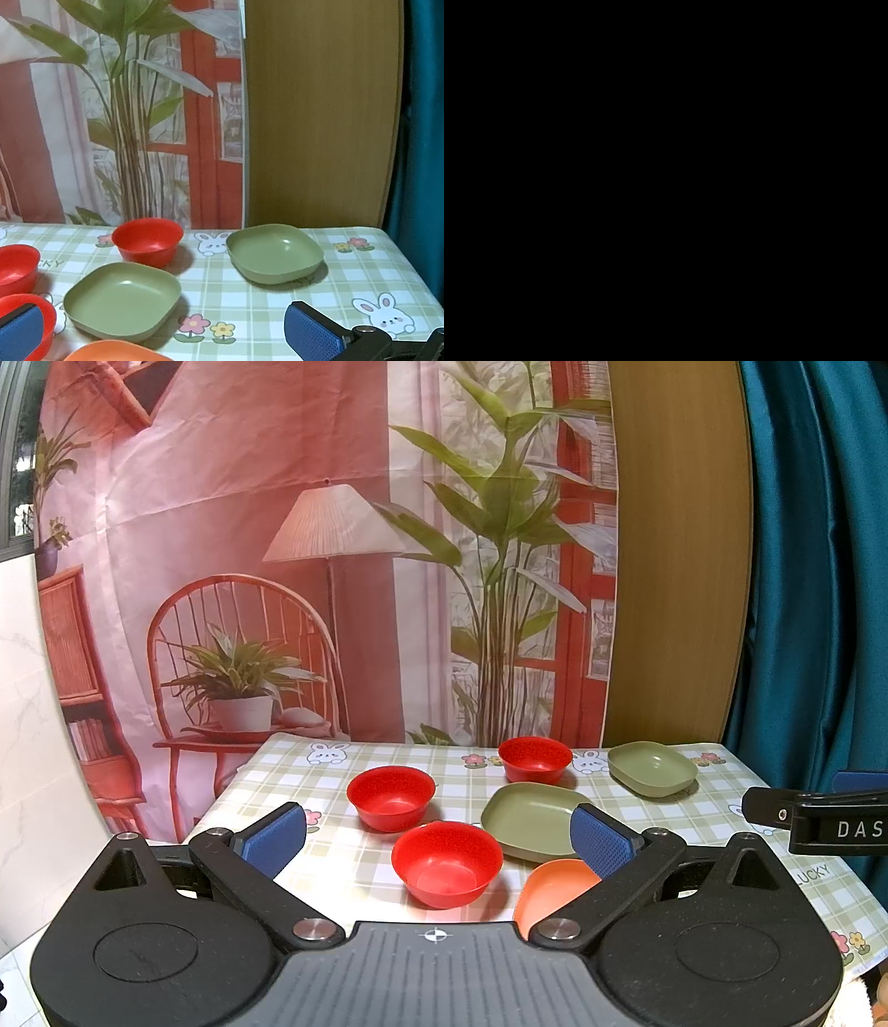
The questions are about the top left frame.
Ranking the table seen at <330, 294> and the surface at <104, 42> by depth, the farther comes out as the surface at <104, 42>.
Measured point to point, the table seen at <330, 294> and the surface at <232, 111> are 35.7 cm apart.
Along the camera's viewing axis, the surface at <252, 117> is 71.9 cm out.
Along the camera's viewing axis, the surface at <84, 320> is 44.4 cm out.
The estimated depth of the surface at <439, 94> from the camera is 57.1 cm.
